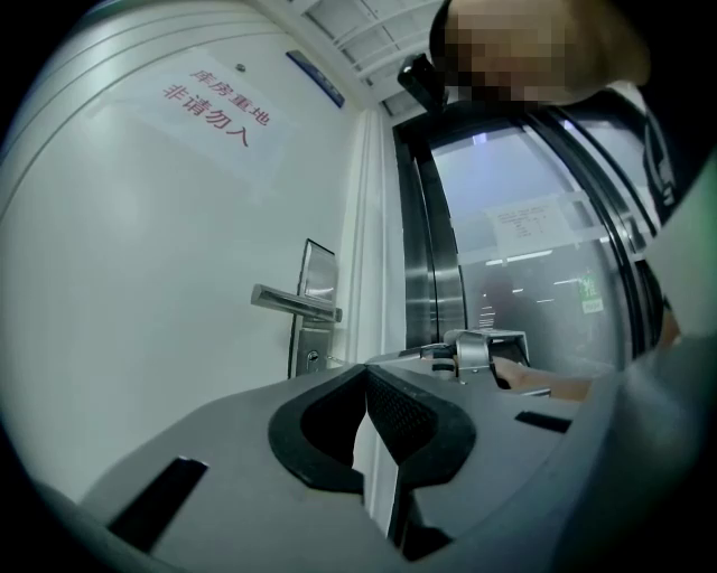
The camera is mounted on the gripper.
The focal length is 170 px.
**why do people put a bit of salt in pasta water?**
it seasons the pasta while it cooks so it doesn't taste bland.

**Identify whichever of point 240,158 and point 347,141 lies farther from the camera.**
point 347,141

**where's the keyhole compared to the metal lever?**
below the lever

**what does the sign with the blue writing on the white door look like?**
the writing on the white door's sign is actually red, not blue.

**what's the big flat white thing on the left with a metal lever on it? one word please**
door

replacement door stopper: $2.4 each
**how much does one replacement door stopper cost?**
$2.4 each

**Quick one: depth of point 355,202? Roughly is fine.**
39 cm

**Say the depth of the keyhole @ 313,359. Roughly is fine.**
26 cm

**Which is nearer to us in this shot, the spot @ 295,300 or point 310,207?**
the spot @ 295,300

